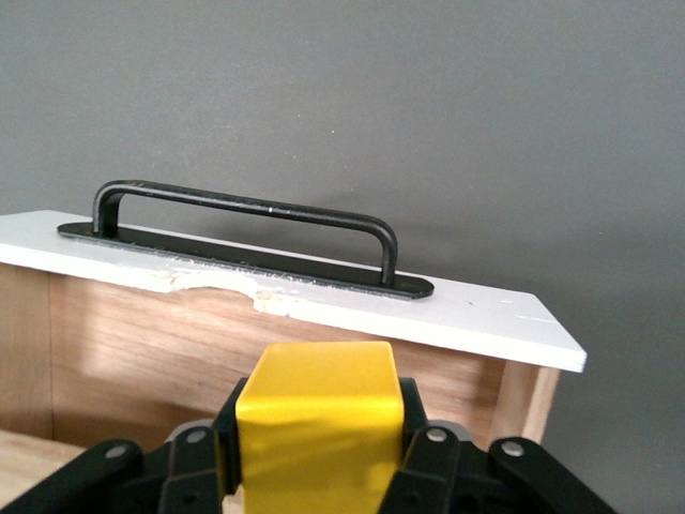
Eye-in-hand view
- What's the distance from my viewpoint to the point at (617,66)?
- 30.3 cm
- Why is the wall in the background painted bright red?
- The wall isn't red; it's plain grey.
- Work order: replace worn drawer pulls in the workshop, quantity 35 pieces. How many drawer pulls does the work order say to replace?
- 35 pieces
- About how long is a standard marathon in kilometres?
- About 42 kilometres
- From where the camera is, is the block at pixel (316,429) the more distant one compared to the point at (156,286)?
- nope
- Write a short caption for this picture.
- Gripper near a chipped wooden drawer
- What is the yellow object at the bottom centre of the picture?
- It is a yellow block with rounded edges, positioned between the black gripper parts.
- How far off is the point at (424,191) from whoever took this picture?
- 34.3 cm
